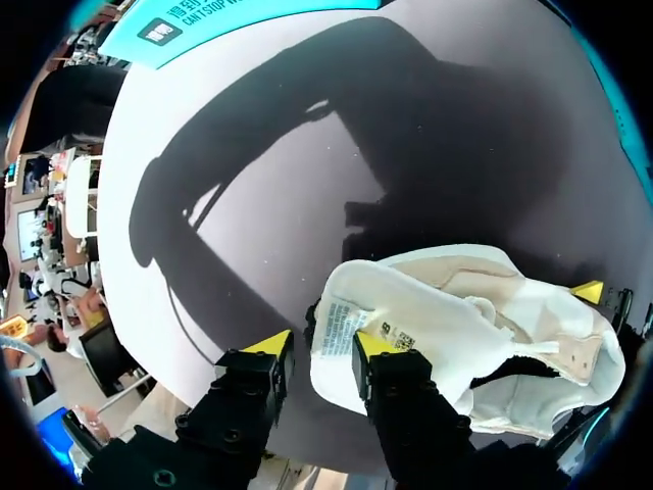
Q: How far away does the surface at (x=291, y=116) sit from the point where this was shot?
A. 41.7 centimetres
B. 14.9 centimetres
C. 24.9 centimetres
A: B
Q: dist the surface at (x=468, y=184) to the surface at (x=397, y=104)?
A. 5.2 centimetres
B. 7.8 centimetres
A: B
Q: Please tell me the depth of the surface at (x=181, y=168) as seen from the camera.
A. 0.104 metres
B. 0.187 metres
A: B
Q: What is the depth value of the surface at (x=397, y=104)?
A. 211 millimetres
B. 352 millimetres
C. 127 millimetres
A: C
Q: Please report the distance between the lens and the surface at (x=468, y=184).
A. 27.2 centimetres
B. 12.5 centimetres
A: B
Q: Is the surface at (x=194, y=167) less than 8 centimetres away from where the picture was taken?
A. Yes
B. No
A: B
